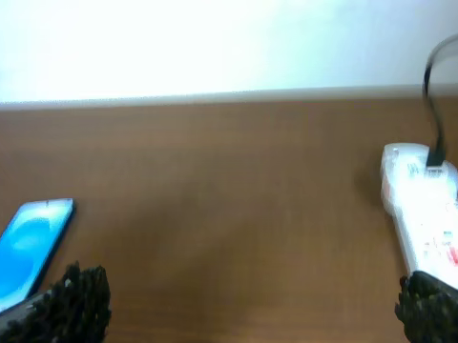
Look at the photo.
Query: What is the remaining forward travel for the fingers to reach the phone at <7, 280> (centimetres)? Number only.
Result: 17.3
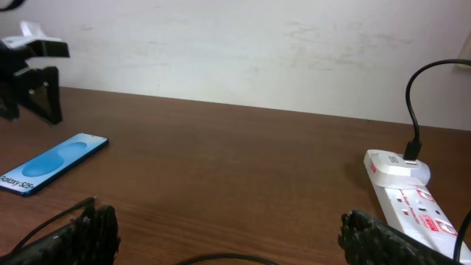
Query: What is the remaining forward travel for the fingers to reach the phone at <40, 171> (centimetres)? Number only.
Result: 23.6
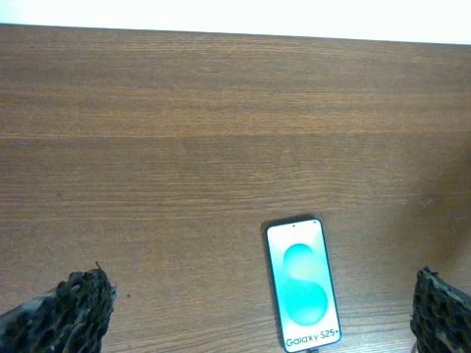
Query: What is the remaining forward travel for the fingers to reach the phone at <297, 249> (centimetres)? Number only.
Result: 25.7
